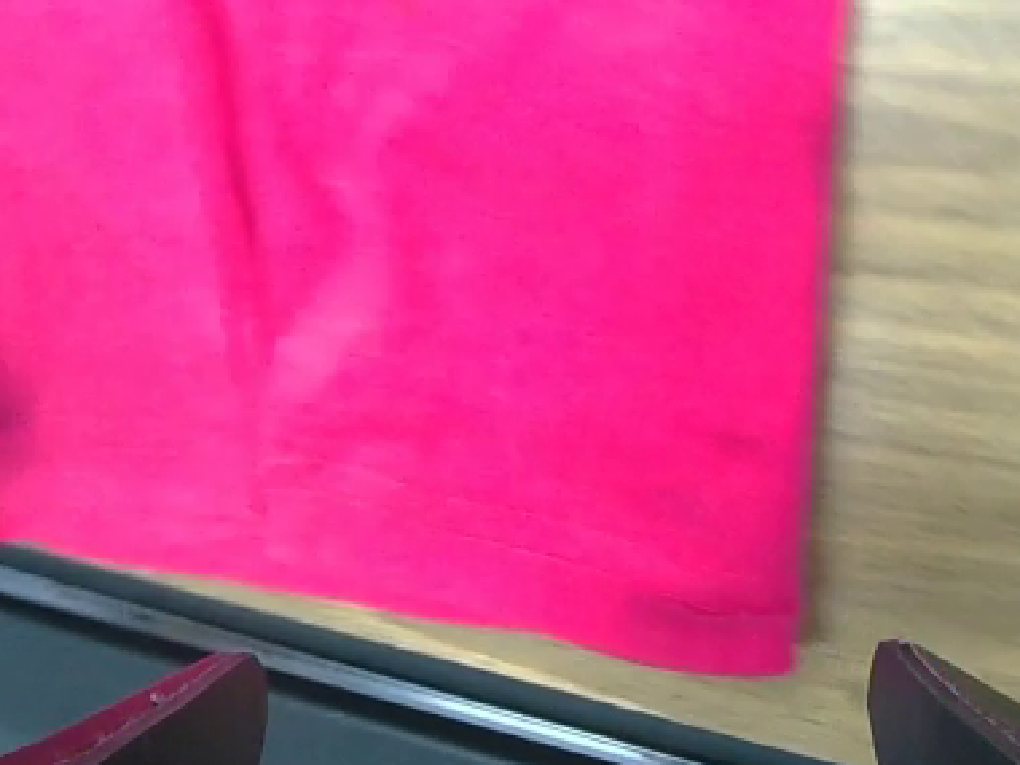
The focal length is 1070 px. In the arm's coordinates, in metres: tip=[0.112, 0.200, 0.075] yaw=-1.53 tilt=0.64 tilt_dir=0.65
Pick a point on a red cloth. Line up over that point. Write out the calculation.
Red cloth: at (347, 242)
Spot straight below the gripper: (679, 555)
Offset right in the picture ≈ -0.064 m
Offset up in the picture ≈ 0.054 m
Picture right, in the arm's axes = (cos(yaw), sin(yaw)) = (cos(-1.53), sin(-1.53)) = (0.041, -0.999)
Picture up, in the arm's axes = (-sin(yaw), cos(yaw)) = (0.999, 0.041)
Move = offset right * picture right + offset up * picture up = -0.064 * (0.041, -0.999) + 0.054 * (0.999, 0.041) = (0.051, 0.066) m
New position = tip + move = (0.112, 0.200) + (0.051, 0.066) = (0.163, 0.266) m
Length of the move = sqrt(0.051^2 + 0.066^2) = 0.083 m
Lined up to begin with (within 0.02 m)? 0.083 >= 0.02, so no
